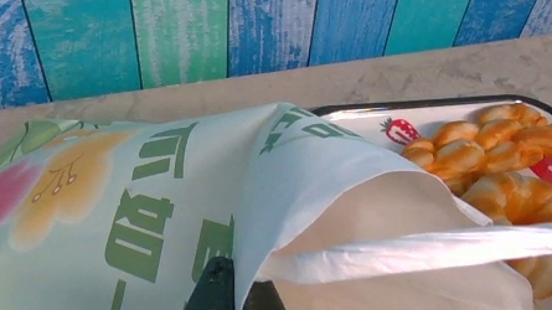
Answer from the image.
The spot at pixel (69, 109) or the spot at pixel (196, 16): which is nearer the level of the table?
the spot at pixel (69, 109)
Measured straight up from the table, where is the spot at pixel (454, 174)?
2.4 cm
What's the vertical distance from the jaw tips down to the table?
24.1 cm
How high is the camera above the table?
33.1 cm
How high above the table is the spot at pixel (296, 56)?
0.0 cm
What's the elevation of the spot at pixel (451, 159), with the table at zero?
3.0 cm
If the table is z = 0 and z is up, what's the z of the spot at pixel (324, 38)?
2.2 cm
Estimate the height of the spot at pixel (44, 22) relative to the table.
7.7 cm
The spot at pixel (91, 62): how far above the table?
2.6 cm
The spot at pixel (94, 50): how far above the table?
4.0 cm
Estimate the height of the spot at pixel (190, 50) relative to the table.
2.6 cm
